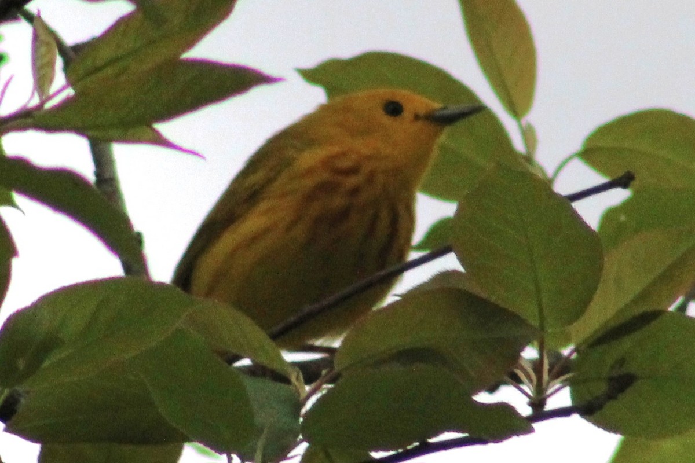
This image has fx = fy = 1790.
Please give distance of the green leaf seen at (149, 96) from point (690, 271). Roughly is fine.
10 cm.
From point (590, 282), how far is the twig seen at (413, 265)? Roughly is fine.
4 cm.
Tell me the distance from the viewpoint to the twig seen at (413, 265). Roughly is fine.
34 cm.
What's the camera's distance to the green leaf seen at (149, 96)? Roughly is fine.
30 cm.
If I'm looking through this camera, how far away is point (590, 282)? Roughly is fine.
31 cm.
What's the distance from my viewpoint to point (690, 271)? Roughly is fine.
33 cm.
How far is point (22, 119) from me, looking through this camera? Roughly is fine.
30 cm.
